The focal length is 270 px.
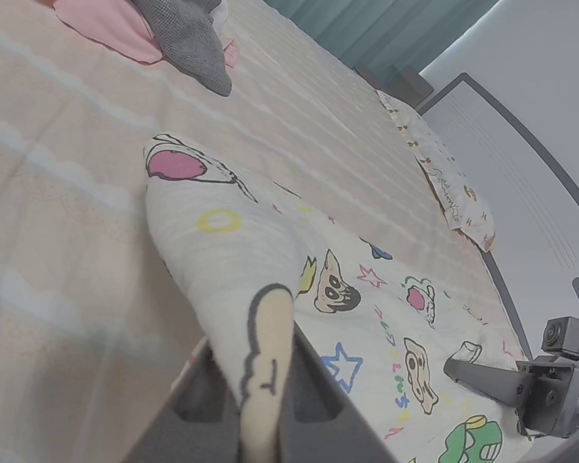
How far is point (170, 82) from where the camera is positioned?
23.9cm

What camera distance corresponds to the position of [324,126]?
468mm

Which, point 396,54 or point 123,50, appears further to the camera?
point 396,54

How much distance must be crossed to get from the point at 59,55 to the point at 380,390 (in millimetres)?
329

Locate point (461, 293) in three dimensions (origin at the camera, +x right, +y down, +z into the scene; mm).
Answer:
(364, 142, 544)

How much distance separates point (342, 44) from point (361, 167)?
1.31 meters

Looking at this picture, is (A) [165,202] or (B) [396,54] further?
(B) [396,54]

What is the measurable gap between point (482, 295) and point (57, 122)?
91.3 centimetres

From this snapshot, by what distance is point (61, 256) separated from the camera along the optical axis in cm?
11.5

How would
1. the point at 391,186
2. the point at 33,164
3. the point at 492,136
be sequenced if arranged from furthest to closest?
the point at 492,136 → the point at 391,186 → the point at 33,164

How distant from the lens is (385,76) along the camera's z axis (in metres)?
1.59

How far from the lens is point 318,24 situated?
1236 mm

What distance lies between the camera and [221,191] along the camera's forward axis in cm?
9.5

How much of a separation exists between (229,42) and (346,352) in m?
0.41

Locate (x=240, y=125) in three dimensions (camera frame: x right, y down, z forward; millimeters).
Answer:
(-54, -117, 284)

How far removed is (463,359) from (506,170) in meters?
1.20

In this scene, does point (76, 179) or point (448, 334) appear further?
point (448, 334)

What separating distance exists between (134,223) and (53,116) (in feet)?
0.33

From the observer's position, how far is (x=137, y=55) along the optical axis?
0.704 feet

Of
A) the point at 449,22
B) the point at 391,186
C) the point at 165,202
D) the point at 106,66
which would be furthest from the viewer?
the point at 449,22

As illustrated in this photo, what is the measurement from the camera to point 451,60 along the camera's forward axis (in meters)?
1.35

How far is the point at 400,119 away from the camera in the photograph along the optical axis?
103.4 centimetres

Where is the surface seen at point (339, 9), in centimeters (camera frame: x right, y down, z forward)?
(31.1, -117.8, 117.5)
